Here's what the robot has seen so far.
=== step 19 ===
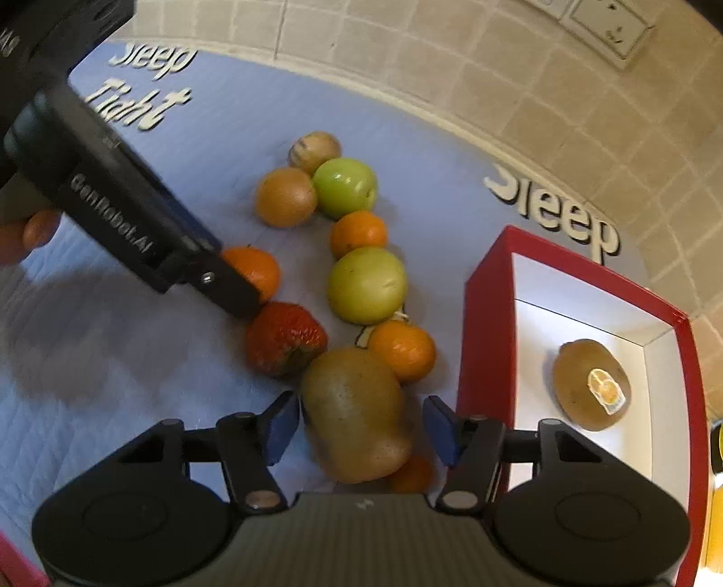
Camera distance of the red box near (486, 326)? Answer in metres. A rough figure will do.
0.20 metres

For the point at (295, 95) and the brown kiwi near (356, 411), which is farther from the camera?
The point at (295, 95)

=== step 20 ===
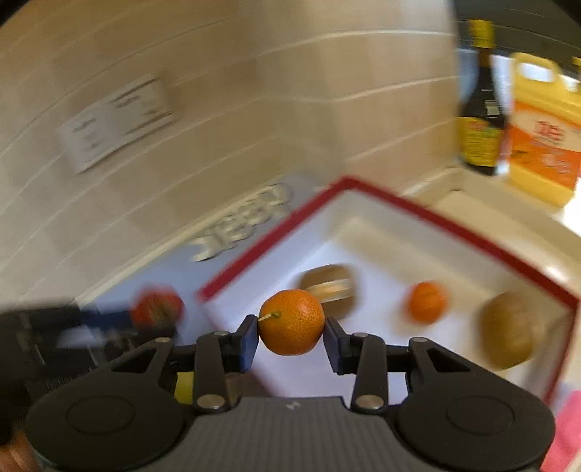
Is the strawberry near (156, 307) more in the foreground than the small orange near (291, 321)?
No

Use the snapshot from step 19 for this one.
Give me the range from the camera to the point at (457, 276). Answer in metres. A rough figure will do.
0.26 metres

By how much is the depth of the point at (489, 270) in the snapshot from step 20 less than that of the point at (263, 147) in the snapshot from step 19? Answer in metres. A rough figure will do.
0.05 metres

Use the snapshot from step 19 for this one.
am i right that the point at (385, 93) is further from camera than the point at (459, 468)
Yes

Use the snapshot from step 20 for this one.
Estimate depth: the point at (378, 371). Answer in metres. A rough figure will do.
0.07 metres

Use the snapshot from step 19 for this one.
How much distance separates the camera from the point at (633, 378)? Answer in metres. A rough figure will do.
0.25 metres

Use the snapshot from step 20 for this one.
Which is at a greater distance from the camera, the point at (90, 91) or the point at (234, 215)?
The point at (234, 215)

